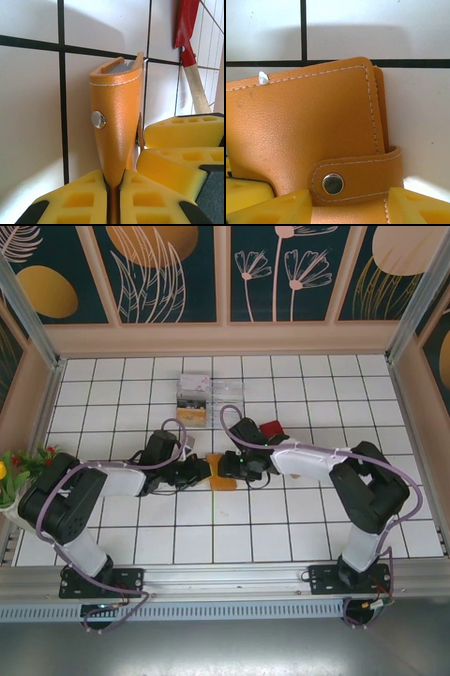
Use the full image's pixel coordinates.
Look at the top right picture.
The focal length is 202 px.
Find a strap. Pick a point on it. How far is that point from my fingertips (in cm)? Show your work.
Where the fingertips would meet: pixel (350, 199), depth: about 9.3 cm
Strap: pixel (356, 173), depth: about 8.6 cm
Forward = object depth - fingertip depth = 8.6 - 9.3 = -0.7 cm
Right of the fingertips: about 0.2 cm
Down from the fingertips: about -1.3 cm
Straight-line distance = sqrt(forward^2 + right^2 + down^2) = sqrt((-0.7)^2 + 0.2^2 + (-1.3)^2) = 1.5 cm
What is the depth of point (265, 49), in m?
0.130
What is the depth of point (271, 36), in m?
0.126
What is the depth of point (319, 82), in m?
0.086
